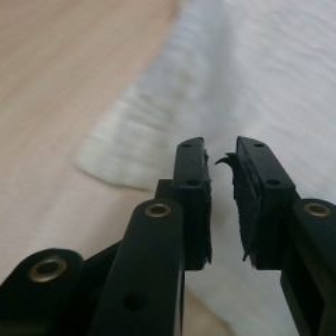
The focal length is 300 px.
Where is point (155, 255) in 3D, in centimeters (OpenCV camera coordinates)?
(-0.2, 1.7, 6.1)

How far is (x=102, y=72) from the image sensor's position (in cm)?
16.7

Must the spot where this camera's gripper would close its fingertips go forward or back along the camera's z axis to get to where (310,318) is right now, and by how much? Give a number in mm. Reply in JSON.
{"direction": "back", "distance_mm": 46}

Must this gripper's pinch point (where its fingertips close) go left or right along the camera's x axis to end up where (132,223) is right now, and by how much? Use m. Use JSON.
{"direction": "left", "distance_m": 0.029}

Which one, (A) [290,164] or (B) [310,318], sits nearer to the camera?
(B) [310,318]

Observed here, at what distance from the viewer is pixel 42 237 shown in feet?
0.466

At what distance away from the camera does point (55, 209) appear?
0.146 meters

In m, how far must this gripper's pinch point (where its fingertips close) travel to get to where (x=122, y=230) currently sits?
0.058

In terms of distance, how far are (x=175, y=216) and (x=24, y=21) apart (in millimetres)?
165

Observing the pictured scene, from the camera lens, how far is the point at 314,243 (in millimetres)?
61

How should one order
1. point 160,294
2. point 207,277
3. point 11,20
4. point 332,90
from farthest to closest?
1. point 11,20
2. point 332,90
3. point 207,277
4. point 160,294

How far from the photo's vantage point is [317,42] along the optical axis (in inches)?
6.44

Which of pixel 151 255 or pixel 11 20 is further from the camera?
pixel 11 20

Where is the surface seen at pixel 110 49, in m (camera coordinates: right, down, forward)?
(-0.031, -0.065, 0.171)

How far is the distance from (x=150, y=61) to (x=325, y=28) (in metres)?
0.102

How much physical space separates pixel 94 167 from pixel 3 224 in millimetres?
47

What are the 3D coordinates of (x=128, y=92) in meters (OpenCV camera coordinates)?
(-0.020, -0.039, 0.162)

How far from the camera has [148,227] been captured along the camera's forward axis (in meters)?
0.070

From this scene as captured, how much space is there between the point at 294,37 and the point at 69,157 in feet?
0.455

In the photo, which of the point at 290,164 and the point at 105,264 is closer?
the point at 105,264

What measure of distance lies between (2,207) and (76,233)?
0.037 meters

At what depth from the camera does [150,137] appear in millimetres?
153

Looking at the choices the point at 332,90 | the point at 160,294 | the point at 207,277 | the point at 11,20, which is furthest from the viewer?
the point at 11,20

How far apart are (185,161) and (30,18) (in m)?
0.146

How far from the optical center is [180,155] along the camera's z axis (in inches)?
3.89

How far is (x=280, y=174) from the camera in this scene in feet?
0.275

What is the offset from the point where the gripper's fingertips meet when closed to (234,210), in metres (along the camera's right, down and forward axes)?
(0.010, 0.018, 0.029)
